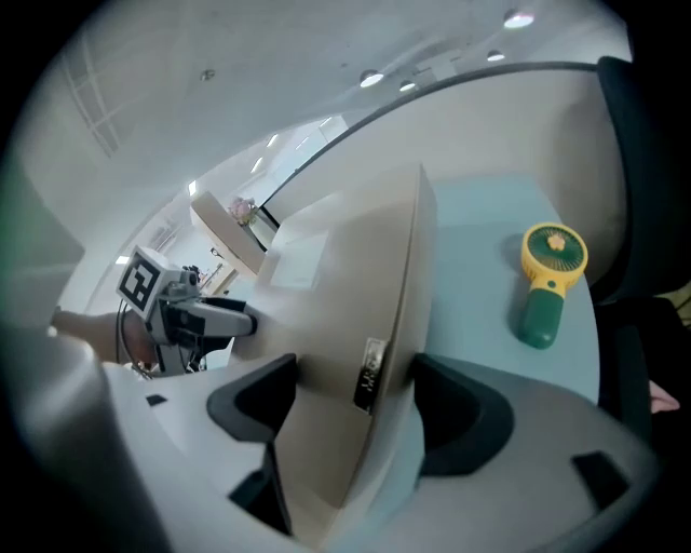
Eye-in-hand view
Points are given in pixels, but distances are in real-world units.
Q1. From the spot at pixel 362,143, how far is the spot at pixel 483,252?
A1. approx 49.8 centimeters

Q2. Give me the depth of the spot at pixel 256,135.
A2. Somewhere near 235.8 centimeters.

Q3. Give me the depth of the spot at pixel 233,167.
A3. The depth is 452.6 centimeters.

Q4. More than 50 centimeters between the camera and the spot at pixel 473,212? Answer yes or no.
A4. No

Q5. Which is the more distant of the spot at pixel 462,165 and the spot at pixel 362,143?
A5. My answer is the spot at pixel 362,143.

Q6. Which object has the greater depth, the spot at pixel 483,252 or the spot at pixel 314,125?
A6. I think the spot at pixel 314,125.

